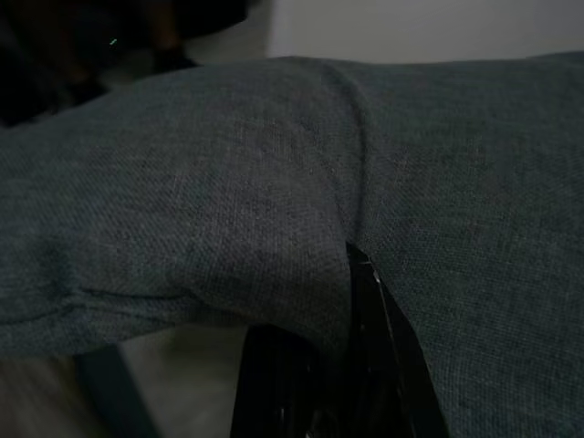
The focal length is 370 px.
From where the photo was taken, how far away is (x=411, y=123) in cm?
12.6

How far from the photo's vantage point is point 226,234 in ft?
0.218

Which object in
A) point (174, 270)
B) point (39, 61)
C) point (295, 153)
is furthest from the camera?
point (39, 61)

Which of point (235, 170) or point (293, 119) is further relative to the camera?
point (293, 119)

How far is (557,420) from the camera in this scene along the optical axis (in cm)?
7.8

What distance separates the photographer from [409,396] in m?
0.062

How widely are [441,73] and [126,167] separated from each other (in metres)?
0.123

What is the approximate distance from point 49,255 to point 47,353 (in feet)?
0.067

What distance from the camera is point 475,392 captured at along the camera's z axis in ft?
0.266

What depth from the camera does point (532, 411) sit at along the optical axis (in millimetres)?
79

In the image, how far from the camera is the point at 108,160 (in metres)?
0.077

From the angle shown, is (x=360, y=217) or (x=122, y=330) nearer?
(x=122, y=330)

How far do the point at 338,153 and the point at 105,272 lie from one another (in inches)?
2.86

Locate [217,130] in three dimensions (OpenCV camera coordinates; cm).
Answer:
(-1.8, -2.0, 8.6)

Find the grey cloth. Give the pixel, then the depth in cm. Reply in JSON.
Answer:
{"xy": [275, 182], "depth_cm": 7.7}

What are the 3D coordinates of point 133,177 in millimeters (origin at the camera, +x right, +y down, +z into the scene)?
(-32, -8, 73)

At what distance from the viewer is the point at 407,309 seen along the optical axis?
93 millimetres

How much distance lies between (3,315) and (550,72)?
18.1 centimetres
